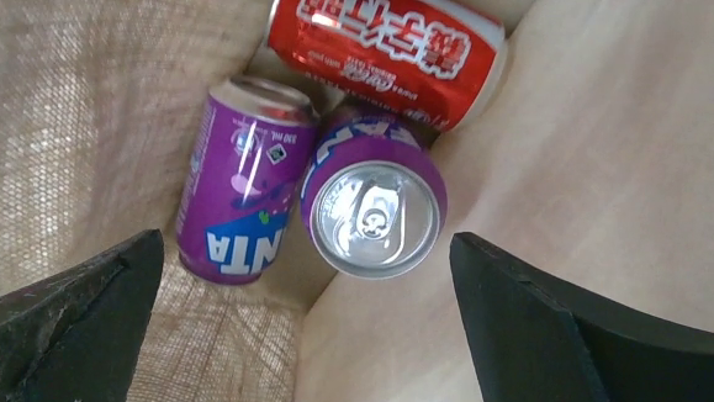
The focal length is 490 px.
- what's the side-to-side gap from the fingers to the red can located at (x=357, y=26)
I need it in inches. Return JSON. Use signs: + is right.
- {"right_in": 0.9}
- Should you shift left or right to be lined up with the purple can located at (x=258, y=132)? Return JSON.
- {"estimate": "left"}
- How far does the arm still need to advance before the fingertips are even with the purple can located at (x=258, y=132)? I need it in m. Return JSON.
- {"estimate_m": 0.091}
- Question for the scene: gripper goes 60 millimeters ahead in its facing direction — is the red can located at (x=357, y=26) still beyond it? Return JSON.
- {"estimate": true}
